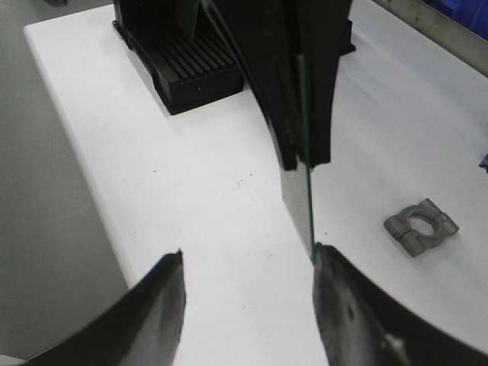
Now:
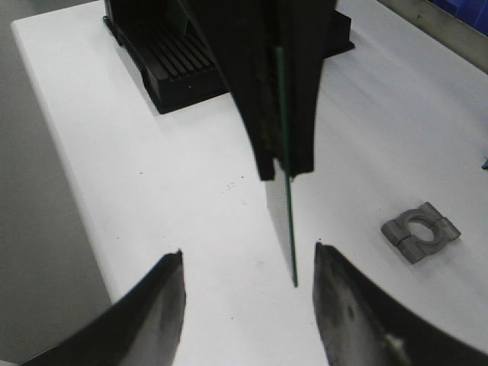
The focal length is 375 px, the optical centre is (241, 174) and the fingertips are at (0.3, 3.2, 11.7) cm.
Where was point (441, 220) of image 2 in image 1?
[440, 216]
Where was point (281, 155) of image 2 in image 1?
[303, 148]
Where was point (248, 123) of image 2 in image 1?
[274, 120]
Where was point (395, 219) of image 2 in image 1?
[396, 215]
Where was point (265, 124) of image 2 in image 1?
[289, 121]
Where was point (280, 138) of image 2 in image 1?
[301, 133]
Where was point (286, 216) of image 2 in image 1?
[306, 205]
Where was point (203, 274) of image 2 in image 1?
[216, 267]
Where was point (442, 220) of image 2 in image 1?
[441, 216]
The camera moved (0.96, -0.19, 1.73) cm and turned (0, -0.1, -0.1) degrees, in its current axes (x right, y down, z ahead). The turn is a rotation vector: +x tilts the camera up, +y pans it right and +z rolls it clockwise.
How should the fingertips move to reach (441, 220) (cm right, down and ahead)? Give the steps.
Same point in image 1: (440, 216)
Lens distortion: small
With the camera's turn undone = (440, 216) rotated by (0, 0.1, 0.1) degrees = (441, 216)
Parallax in y = 216 − 220 = -4 px, too small to triangulate
Depth by eye ≈ 32.2 cm
Right of the camera ≈ 16.9 cm
Down from the camera ≈ 3.9 cm
Offset = (right, down, depth) − fingertips = (16.9, 3.9, 32.2) − (0.3, 3.2, 11.7) = (16.6, 0.7, 20.5) cm
Between the fingers? no
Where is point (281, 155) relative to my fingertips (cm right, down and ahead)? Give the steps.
Same point in image 1: (303, 148)
Lens distortion: small
With the camera's turn undone = (303, 148) rotated by (0, 0.1, 0.1) degrees = (304, 148)
Parallax in x = 304 − 281 = 23 px
Pixels from centre = 304 − 241 = 63 px
Depth = (focal length × move right − pixels from centre × move ahead) / parallax = (375 × 0.96 − 63 × 1.73) / 23 = (360 − 108.99) / 23 = 251.01 / 23 = 10.9 cm
Right of the camera = (x − centre x) × depth / focal length = (281 − 241) × 10.9 / 375 = 1.2 cm
Down from the camera = (y − centre y) × depth / focal length = (155 − 174) × 10.9 / 375 = -0.6 cm
Offset = (right, down, depth) − fingertips = (1.2, -0.6, 10.9) − (0.3, 3.2, 11.7) = (0.9, -3.8, -0.8) cm
Between the fingers? no
